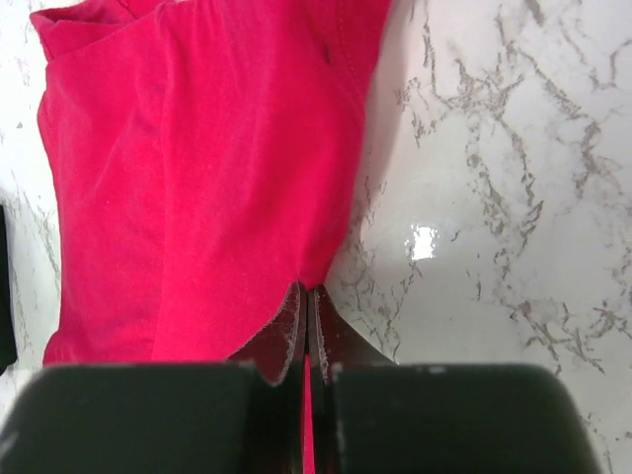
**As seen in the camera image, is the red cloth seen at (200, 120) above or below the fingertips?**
Above.

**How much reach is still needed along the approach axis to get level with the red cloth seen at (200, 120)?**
3 inches.

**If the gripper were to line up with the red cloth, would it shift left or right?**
Left.

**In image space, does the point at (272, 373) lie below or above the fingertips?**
Below.

